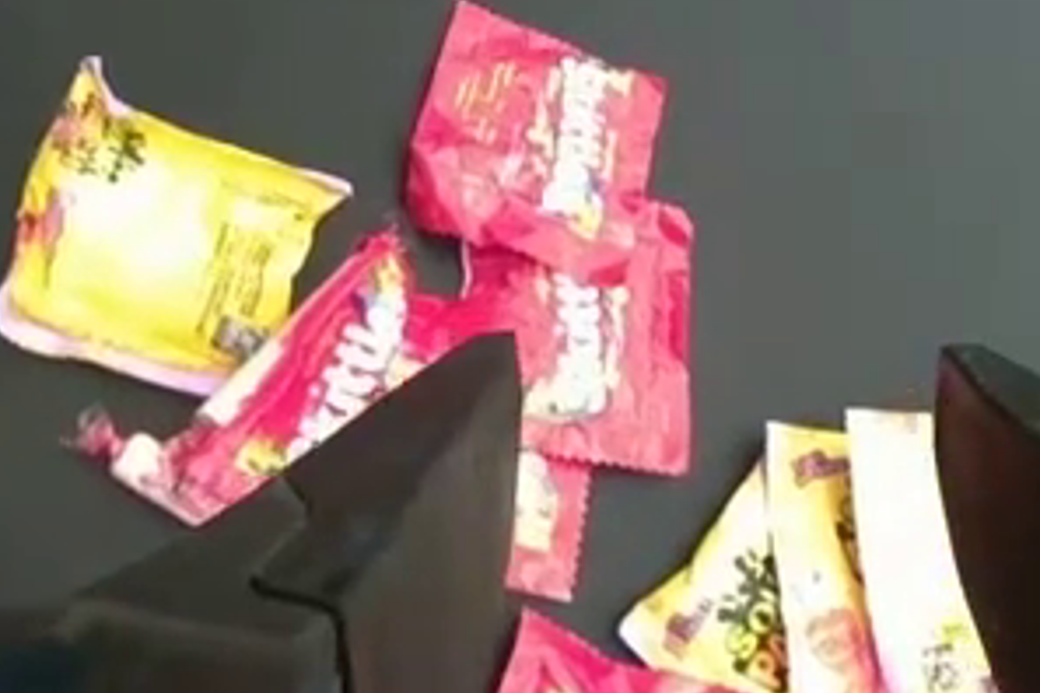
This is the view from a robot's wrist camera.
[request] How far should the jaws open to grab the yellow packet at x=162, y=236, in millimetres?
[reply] roughly 70 mm
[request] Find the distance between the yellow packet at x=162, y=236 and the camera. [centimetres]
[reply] roughly 28.6 cm
